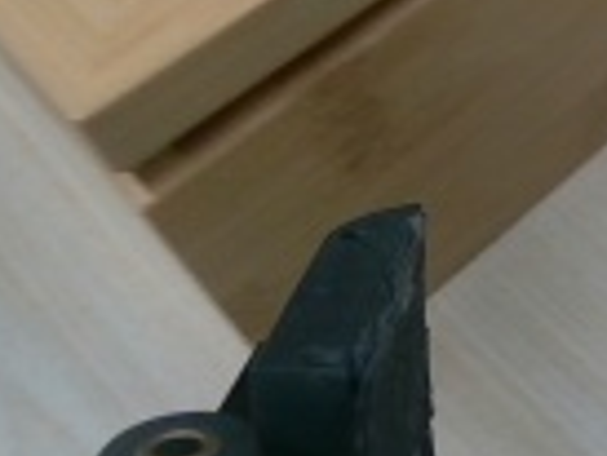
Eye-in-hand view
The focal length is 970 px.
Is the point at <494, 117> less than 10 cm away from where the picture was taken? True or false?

False

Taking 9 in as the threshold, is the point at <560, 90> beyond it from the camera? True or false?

False

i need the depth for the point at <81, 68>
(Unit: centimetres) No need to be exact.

12 cm

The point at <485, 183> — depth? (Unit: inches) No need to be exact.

7 in

